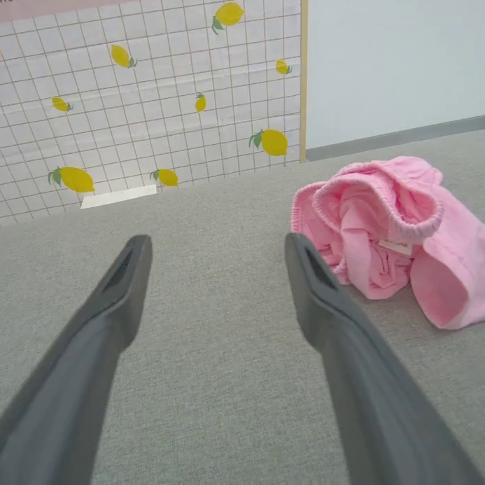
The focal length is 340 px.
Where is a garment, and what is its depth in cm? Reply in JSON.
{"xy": [392, 232], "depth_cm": 23.6}
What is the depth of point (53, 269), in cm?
38.7
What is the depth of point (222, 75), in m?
0.912
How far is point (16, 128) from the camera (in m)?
0.894
